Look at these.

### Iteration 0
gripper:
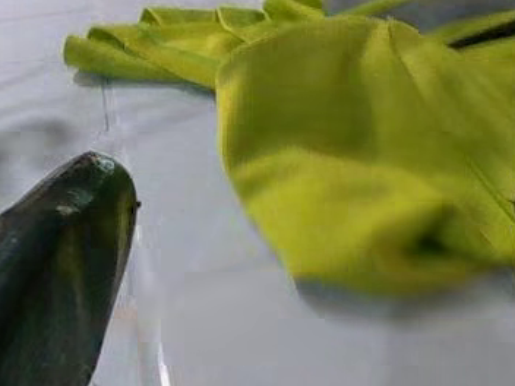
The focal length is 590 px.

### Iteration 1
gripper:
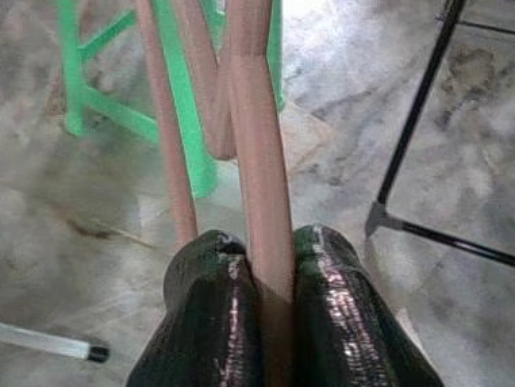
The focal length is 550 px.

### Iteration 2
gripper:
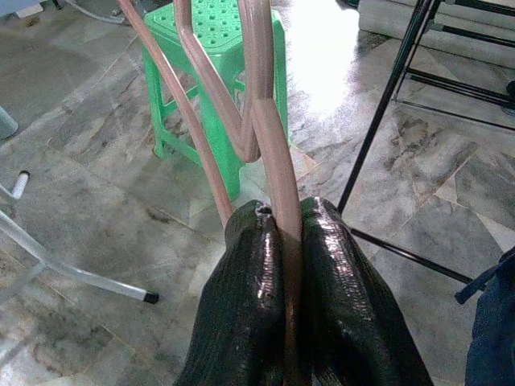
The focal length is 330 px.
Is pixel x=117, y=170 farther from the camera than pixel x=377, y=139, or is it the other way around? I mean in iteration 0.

pixel x=377, y=139

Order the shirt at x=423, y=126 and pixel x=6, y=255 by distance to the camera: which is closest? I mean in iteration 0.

pixel x=6, y=255

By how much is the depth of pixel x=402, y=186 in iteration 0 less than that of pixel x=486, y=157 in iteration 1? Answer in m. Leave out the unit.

0.907

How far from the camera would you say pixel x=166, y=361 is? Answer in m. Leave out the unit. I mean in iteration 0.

0.151

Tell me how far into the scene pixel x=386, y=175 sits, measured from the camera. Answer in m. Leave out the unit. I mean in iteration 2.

1.008

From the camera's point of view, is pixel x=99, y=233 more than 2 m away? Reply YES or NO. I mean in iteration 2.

NO.

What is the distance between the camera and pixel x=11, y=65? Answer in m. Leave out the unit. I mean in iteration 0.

0.325

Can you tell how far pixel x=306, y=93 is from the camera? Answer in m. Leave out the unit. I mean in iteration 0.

0.191

